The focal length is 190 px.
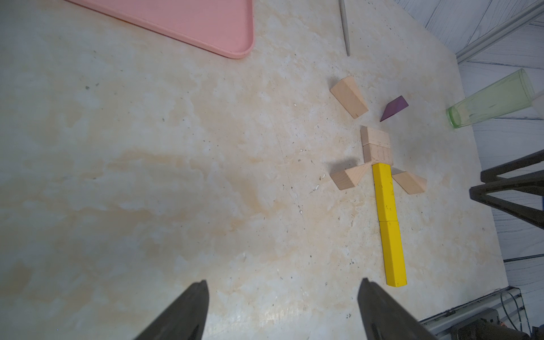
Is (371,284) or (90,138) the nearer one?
(371,284)

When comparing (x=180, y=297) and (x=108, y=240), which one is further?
(x=108, y=240)

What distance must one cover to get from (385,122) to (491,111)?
316mm

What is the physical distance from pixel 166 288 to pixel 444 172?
579 millimetres

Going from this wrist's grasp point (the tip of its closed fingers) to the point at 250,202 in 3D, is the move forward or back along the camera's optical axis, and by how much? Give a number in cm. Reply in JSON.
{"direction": "forward", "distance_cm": 11.6}

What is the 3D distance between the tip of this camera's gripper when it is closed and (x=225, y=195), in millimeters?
121

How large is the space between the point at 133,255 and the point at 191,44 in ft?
0.68

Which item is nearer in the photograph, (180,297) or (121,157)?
(180,297)

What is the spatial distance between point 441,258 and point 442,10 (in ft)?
2.12

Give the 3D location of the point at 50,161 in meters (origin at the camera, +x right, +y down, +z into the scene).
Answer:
(-0.171, -0.010, 0.144)

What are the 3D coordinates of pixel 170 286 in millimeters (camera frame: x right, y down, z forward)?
(-91, 89, 164)

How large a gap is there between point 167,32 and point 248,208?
193 mm

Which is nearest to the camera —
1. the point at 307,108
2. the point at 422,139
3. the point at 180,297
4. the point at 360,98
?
the point at 180,297

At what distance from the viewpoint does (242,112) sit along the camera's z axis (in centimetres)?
22.8

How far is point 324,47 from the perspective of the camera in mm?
325

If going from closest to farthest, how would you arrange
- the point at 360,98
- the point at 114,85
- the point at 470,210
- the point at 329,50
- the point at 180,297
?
1. the point at 180,297
2. the point at 114,85
3. the point at 360,98
4. the point at 329,50
5. the point at 470,210

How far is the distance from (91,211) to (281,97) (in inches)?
8.96

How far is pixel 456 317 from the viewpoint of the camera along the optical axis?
0.35m

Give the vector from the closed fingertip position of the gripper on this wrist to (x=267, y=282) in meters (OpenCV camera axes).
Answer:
(-0.009, 0.057, 0.108)

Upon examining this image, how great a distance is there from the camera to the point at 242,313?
0.610 ft

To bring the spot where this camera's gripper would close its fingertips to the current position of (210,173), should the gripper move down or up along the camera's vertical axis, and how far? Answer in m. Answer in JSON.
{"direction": "up", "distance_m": 0.052}

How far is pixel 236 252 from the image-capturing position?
0.20 m

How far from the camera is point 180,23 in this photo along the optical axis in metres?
0.21

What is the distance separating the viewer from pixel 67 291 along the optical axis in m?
0.14

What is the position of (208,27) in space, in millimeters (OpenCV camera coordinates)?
(-79, -165, 226)

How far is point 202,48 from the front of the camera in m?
0.22

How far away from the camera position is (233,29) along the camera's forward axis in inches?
9.51
